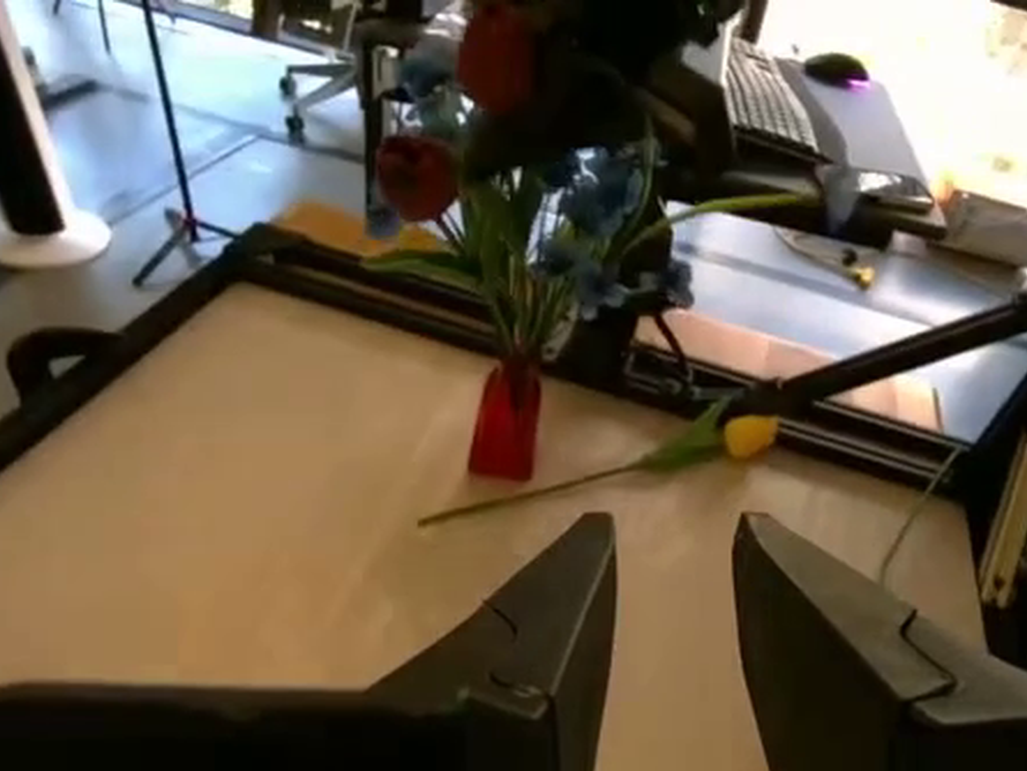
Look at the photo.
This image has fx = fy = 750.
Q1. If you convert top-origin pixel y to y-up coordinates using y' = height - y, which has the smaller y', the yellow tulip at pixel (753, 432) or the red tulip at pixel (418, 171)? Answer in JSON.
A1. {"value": "the yellow tulip"}

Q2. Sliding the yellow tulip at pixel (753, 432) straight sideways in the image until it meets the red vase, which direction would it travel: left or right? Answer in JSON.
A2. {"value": "left"}

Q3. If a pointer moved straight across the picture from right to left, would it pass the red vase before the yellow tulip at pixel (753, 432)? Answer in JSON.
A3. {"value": "no"}

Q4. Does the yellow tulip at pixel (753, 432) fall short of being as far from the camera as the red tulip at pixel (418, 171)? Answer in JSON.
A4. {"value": "no"}

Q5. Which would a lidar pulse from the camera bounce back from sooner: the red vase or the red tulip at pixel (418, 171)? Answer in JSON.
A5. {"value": "the red tulip"}

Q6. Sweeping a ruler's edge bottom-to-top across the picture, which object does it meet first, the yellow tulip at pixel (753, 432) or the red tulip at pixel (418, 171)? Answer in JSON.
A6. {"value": "the yellow tulip"}

